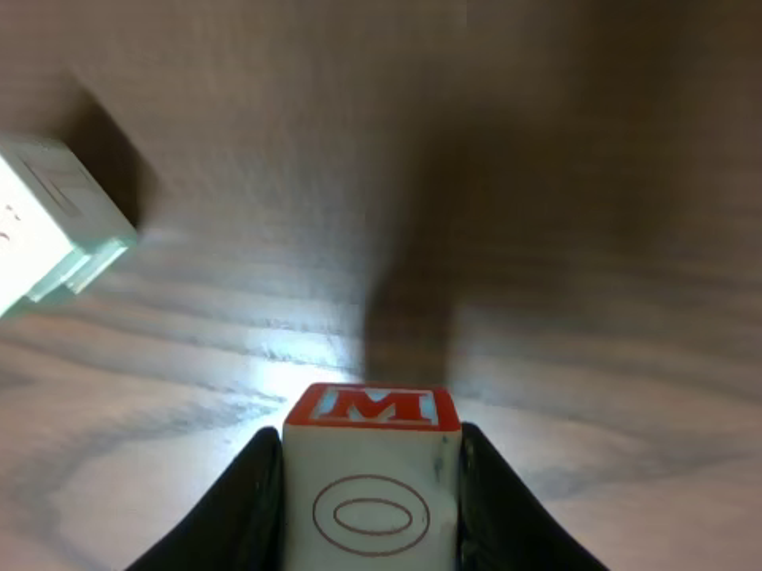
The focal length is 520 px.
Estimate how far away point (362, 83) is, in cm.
12.8
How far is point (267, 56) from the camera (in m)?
0.130
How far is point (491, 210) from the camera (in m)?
0.129
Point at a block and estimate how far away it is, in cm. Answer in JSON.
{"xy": [370, 436], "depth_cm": 8.3}
